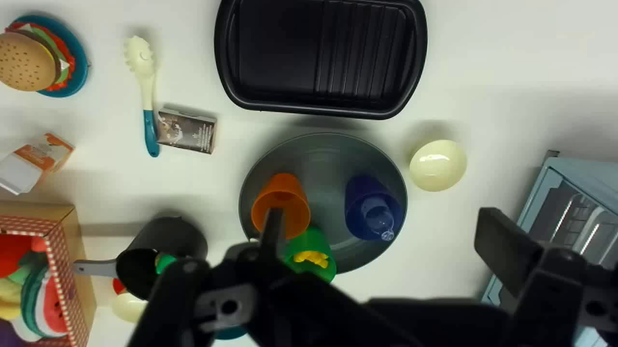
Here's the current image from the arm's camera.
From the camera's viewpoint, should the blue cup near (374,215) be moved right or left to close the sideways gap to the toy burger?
left
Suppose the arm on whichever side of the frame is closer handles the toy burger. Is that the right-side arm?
no
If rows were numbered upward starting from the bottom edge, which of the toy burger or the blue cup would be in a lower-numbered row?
the blue cup
